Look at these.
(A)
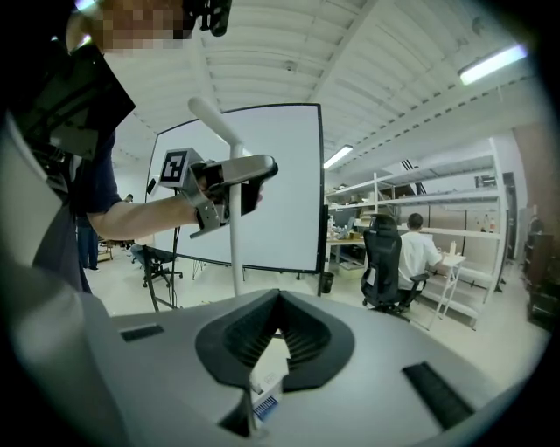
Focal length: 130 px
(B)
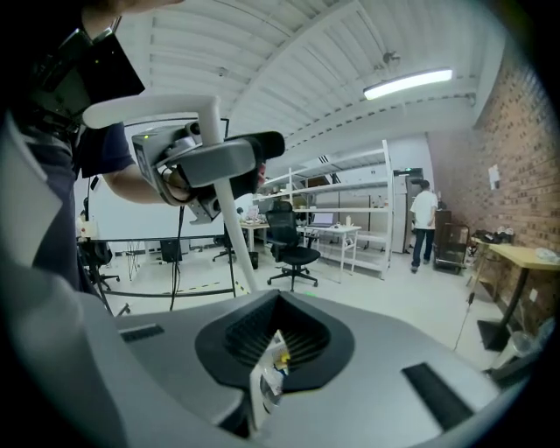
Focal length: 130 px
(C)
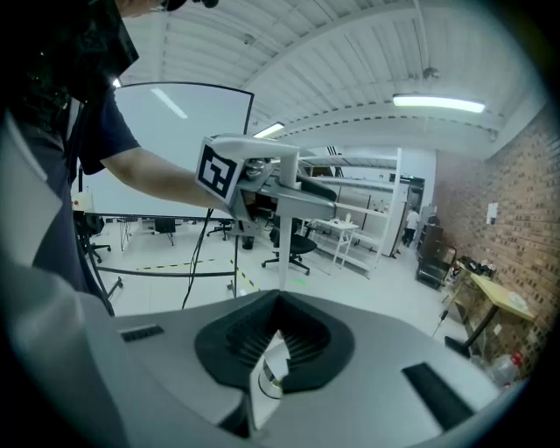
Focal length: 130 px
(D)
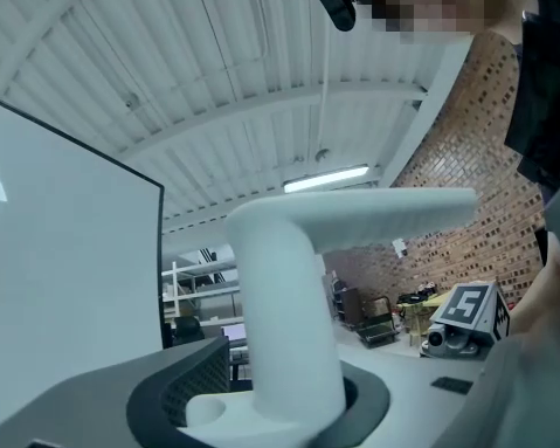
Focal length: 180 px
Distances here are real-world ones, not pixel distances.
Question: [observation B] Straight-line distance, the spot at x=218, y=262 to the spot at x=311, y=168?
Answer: Around 105.0 in, point to point.

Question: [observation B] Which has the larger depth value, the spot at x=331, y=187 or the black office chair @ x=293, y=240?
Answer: The farther one is the spot at x=331, y=187.

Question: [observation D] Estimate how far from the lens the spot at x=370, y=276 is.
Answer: 155.0 in or so.

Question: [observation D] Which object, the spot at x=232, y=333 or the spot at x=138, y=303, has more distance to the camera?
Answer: the spot at x=232, y=333

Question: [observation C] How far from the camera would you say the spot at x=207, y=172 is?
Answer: 6.0 in or so.

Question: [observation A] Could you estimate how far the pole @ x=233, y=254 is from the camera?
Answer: It's about 7.8 in away.

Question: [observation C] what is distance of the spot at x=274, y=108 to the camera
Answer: The camera is 93.7 in from the spot at x=274, y=108.

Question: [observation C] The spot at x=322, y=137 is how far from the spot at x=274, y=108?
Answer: They're about 53.2 in apart.

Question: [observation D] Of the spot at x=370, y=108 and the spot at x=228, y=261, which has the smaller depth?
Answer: The spot at x=370, y=108 is nearer the lens.

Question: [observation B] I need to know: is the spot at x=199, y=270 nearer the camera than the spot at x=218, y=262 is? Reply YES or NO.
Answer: YES

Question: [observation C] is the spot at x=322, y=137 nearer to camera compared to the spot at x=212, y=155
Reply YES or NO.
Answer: NO

